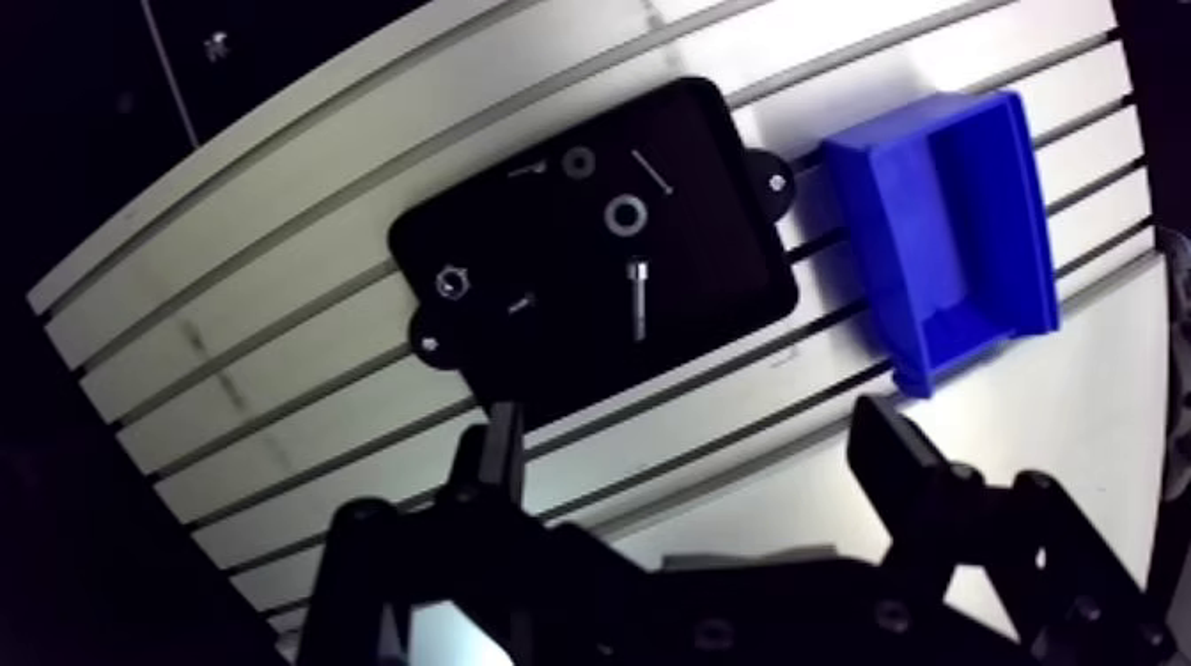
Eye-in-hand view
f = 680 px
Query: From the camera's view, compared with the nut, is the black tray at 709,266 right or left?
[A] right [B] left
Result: [A]
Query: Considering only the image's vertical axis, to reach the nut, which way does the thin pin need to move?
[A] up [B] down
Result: [B]
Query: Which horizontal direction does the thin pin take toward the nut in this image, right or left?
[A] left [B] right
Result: [A]
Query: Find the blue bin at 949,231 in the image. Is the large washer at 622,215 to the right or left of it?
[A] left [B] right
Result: [A]
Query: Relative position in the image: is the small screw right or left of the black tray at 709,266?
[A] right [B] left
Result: [B]
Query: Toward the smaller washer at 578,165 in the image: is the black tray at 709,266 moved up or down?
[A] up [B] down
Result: [A]
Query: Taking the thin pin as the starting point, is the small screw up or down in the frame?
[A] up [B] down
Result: [B]
